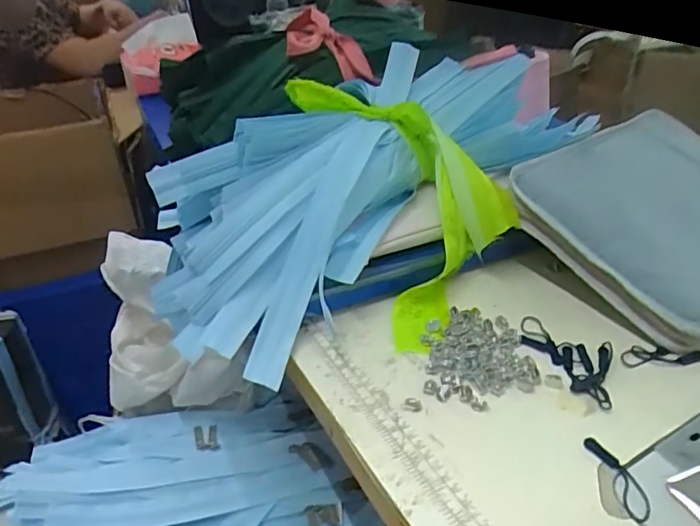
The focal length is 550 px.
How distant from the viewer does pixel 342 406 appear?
0.437 m

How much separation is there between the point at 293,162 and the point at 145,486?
1.262ft

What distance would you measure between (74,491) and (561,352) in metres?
0.504

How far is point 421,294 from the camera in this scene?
533 mm

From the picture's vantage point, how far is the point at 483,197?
1.818 ft

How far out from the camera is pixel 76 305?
3.365 ft

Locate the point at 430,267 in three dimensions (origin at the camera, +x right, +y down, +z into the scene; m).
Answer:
(0.078, 0.004, 0.536)

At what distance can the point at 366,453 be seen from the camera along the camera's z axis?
1.302ft

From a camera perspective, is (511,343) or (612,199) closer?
(511,343)

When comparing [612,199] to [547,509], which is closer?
[547,509]

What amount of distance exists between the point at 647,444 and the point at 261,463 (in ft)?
1.334

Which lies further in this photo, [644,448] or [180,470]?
[180,470]

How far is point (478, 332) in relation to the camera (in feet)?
1.610

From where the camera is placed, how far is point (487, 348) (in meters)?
0.472

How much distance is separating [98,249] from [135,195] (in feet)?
0.400

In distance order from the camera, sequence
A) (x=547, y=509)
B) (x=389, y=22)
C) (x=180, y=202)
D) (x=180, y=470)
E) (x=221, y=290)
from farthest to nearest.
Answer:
(x=389, y=22), (x=180, y=470), (x=180, y=202), (x=221, y=290), (x=547, y=509)

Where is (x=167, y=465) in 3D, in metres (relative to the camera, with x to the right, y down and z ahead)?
(-0.206, 0.229, 0.621)

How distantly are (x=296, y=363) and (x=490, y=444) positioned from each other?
0.171 m

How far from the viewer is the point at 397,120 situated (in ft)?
1.968

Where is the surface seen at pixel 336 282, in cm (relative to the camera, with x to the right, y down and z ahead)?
(-1.3, 1.8, 50.3)

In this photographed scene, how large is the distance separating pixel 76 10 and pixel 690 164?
133.1 centimetres

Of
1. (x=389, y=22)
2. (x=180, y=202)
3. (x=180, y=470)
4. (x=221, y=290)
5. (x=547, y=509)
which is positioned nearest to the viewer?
(x=547, y=509)

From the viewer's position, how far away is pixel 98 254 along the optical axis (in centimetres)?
98.2
